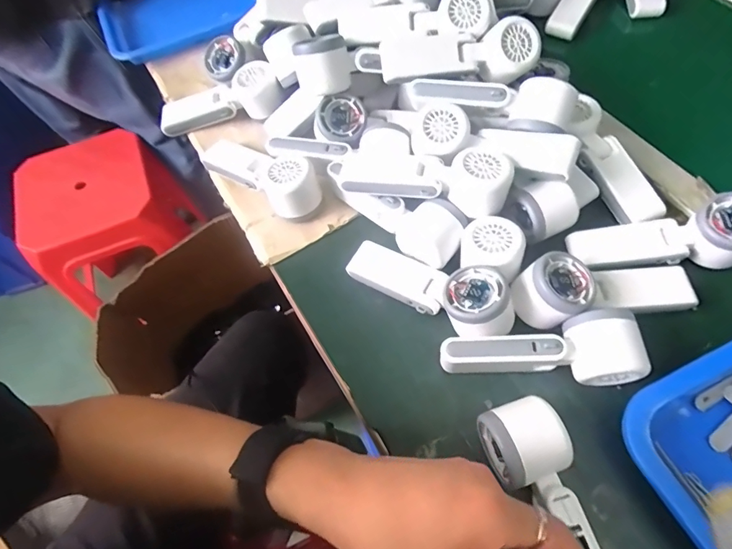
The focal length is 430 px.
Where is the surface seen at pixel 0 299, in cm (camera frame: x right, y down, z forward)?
(-129.4, 8.7, 152.5)

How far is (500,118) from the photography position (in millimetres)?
476

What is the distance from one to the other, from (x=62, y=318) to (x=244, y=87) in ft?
4.506

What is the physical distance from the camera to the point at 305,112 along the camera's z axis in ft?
1.733

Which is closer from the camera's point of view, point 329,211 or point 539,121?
point 539,121

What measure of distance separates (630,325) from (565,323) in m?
0.049

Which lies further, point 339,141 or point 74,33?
point 74,33

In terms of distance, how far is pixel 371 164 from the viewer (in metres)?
0.455

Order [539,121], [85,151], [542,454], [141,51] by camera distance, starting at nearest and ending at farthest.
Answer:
[542,454] < [539,121] < [141,51] < [85,151]

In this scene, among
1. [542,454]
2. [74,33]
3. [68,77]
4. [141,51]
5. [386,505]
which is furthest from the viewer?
[68,77]

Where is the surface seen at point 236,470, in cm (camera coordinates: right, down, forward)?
(-7.6, 11.4, 25.2)

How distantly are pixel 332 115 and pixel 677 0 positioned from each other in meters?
0.533

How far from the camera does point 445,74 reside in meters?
0.463

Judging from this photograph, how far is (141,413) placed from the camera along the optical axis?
12.17 inches

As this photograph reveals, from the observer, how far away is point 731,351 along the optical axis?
1.167ft

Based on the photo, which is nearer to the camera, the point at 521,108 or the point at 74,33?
the point at 521,108

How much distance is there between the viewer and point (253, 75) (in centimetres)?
57.0

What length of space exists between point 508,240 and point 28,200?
45.46 inches

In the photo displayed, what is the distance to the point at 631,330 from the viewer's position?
35.6cm

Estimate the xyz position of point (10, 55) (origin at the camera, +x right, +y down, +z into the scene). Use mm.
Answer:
(-667, -410, 808)

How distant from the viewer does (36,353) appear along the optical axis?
1.540 metres

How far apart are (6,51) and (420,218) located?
873 millimetres

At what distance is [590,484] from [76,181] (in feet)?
3.839
